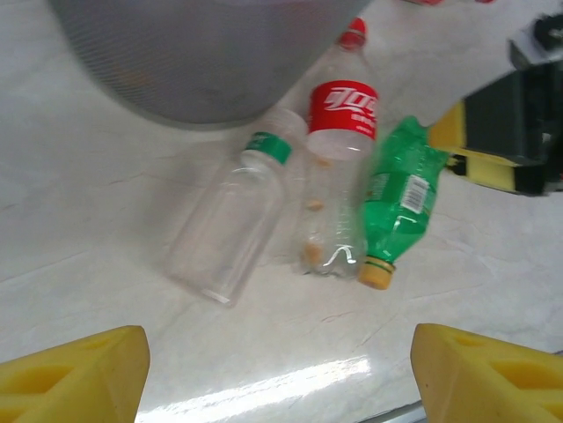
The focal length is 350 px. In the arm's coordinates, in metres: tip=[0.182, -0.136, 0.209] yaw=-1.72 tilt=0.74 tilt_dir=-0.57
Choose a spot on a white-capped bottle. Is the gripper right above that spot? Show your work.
White-capped bottle: pixel (220, 244)
Spot straight below the gripper: (191, 306)
Error right in the picture ≈ 0.021 m
Error up in the picture ≈ 0.049 m
Picture right, in the arm's axes = (cos(yaw), sin(yaw)) = (cos(-1.72), sin(-1.72)) = (-0.149, -0.989)
Picture up, in the arm's axes = (-sin(yaw), cos(yaw)) = (0.989, -0.149)
Move = error right × picture right + error up × picture up = 0.021 × (-0.149, -0.989) + 0.049 × (0.989, -0.149) = (0.045, -0.028) m
Target = tip + move = (0.182, -0.136) + (0.045, -0.028) = (0.227, -0.164) m
Distance to move = √(0.045² + (-0.028)²) = 0.053 m
Lined up (within 0.02 m)? 0.053 ≥ 0.02, so no
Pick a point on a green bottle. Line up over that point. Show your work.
Green bottle: pixel (403, 181)
Spot straight below the gripper: (191, 306)
Error right in the picture ≈ 0.164 m
Error up in the picture ≈ 0.101 m
Picture right, in the arm's axes = (cos(yaw), sin(yaw)) = (cos(-1.72), sin(-1.72)) = (-0.149, -0.989)
Picture up, in the arm's axes = (-sin(yaw), cos(yaw)) = (0.989, -0.149)
Move = error right × picture right + error up × picture up = 0.164 × (-0.149, -0.989) + 0.101 × (0.989, -0.149) = (0.075, -0.177) m
Target = tip + move = (0.182, -0.136) + (0.075, -0.177) = (0.257, -0.313) m
Distance to move = √(0.075² + (-0.177)²) = 0.192 m
Lined up before moving (within 0.02 m)? 0.192 ≥ 0.02, so no
